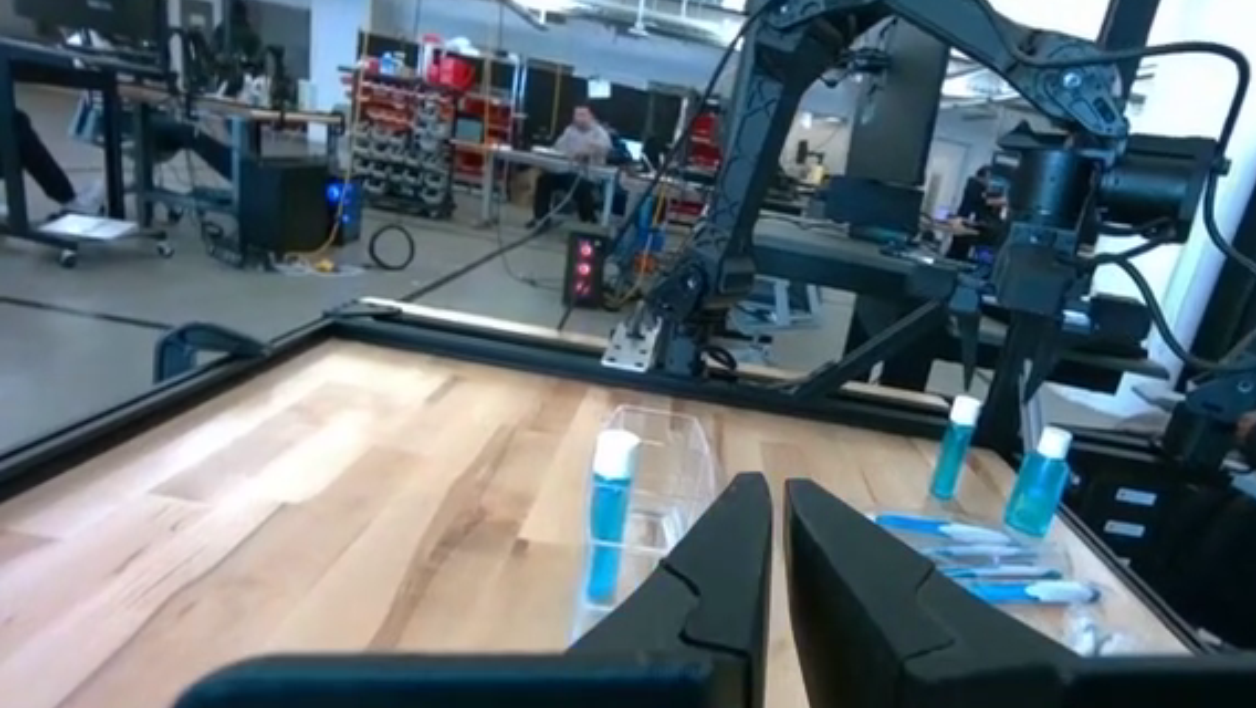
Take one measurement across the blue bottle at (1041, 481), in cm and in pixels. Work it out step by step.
True size ≈ 9.3 cm
Opposite edges: (1023, 531), (1061, 430)
Size in the image = √((1061 − 1023)² + (531 − 430)²) = 108 px
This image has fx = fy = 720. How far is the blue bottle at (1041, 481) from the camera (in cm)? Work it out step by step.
Depth = focal length × true size ÷ size in the image = 720 × 9.3 ÷ 108 = 62.0 cm
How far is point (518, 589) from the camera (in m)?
0.410
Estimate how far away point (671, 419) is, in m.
0.679
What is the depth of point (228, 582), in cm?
36.9
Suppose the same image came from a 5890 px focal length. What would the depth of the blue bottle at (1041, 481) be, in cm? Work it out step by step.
Depth = focal length × true size ÷ size in the image = 5890 × 9.3 ÷ 108 = 507.2 cm
